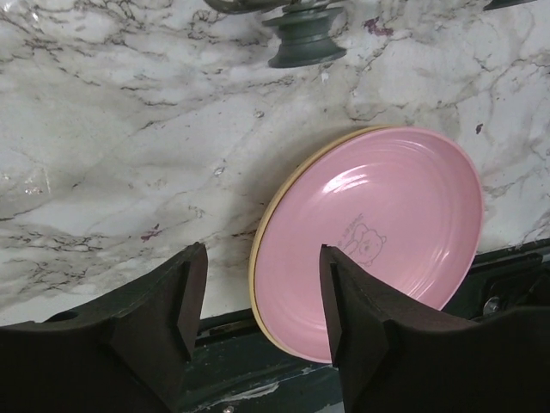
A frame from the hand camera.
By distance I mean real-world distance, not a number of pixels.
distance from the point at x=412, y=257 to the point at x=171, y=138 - 22.7 cm.
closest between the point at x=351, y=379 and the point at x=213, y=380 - The point at x=351, y=379.
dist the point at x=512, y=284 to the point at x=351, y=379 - 43.0 cm.
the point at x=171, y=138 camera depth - 19.9 cm.
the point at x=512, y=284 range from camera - 41.7 cm.
